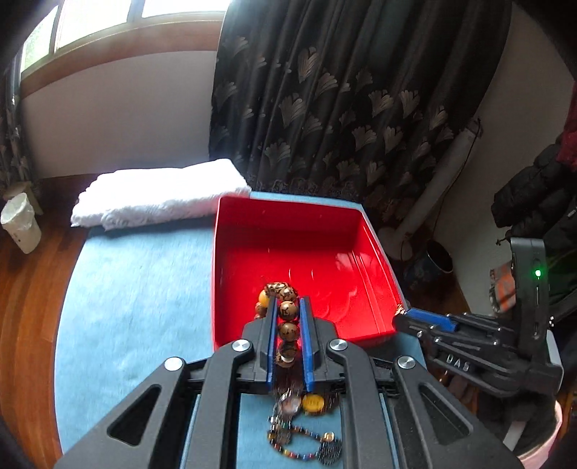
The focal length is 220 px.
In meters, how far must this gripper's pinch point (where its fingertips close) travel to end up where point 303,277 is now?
0.213

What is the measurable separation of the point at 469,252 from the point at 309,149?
39.86 inches

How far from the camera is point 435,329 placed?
0.475ft

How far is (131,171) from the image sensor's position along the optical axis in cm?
35.4

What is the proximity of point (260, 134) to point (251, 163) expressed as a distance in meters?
0.141

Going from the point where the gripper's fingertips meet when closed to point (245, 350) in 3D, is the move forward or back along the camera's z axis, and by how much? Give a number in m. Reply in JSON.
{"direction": "back", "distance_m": 0.055}

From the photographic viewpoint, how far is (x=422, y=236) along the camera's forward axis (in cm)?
116.7

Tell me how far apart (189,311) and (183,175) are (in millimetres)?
256

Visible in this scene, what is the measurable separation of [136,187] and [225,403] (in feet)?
1.322

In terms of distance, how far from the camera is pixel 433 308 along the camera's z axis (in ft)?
3.362

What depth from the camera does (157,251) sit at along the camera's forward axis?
299 mm

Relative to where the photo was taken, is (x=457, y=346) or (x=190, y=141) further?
(x=190, y=141)

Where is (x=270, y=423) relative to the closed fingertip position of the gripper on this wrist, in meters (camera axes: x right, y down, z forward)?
(-0.020, 0.170, 0.063)

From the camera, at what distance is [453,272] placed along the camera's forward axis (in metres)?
1.022

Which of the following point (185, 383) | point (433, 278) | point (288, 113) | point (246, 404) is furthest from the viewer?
point (433, 278)

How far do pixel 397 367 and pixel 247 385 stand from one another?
0.175 ft

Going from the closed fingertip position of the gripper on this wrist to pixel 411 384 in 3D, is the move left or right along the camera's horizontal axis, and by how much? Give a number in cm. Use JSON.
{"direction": "right", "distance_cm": 4.0}

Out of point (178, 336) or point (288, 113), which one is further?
point (288, 113)

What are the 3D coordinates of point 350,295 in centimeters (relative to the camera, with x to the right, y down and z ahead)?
(10.1, 8.1, 34.2)

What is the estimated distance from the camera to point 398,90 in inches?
26.89

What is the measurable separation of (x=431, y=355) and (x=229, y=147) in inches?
38.22

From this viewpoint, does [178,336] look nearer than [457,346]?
No

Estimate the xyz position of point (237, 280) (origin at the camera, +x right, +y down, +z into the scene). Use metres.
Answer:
(-0.073, 0.050, 0.308)

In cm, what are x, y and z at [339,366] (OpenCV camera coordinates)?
(1.9, 4.4, 7.0)

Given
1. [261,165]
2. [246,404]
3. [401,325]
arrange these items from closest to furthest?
1. [401,325]
2. [246,404]
3. [261,165]

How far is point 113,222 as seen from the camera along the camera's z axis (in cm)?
28.2

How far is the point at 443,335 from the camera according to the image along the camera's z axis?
0.421 ft
